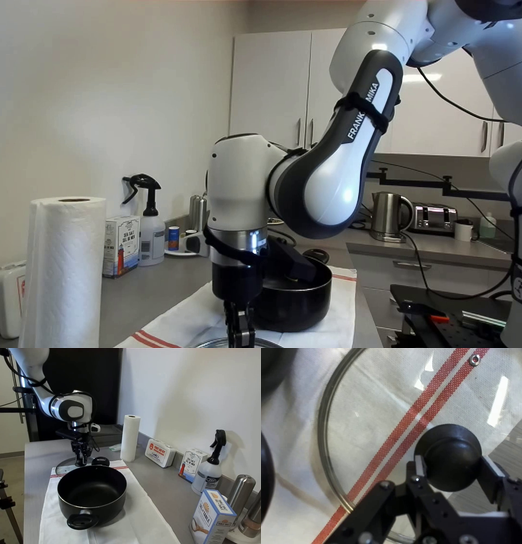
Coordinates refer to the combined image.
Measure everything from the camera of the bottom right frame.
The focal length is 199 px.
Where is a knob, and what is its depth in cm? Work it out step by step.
Location: (453, 468)
Opposite edges: (435, 426), (467, 486)
Span in pixels = sqrt((467 - 435)^2 + (486 - 426)^2) = 68 px
Physical span ≈ 5.8 cm
Distance = focal length * physical span / span in pixels = 199 * 5.8 / 68 = 17.0 cm
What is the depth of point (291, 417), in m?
0.205
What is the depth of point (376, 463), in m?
0.217
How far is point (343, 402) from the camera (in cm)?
20.0
